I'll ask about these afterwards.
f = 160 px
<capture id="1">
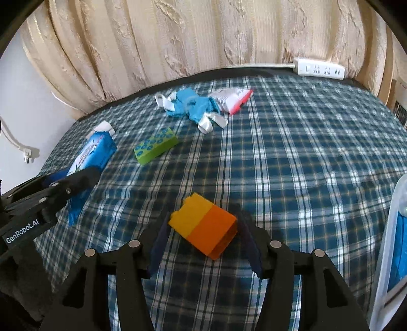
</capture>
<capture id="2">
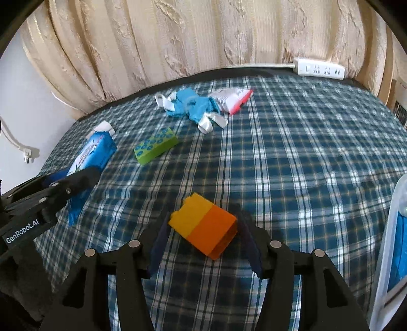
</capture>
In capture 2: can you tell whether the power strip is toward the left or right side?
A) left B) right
B

